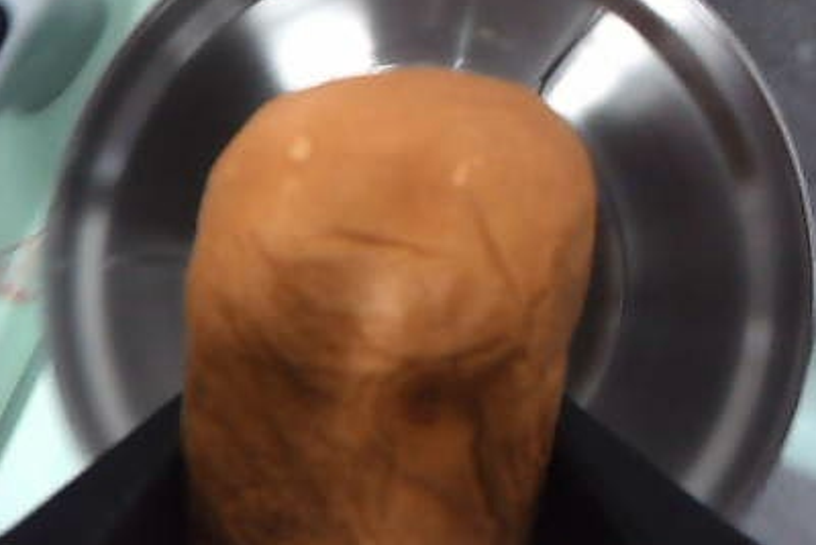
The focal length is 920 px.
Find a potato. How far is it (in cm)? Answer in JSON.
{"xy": [390, 366], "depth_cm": 9.0}
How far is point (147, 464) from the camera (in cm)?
9.9
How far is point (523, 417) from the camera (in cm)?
9.5
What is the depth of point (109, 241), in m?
0.186
